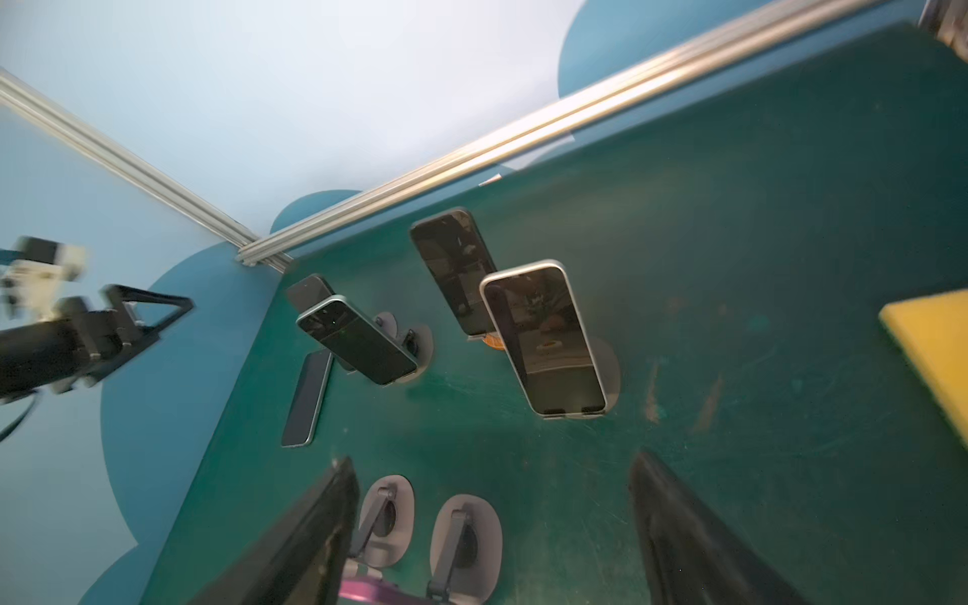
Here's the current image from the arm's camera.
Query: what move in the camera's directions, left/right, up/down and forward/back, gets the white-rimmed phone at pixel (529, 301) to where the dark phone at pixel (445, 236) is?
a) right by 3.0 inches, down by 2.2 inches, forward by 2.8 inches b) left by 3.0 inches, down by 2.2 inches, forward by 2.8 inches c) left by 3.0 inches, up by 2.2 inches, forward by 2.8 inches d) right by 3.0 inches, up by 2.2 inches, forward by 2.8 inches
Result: c
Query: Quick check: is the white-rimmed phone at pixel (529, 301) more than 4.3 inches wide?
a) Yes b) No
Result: b
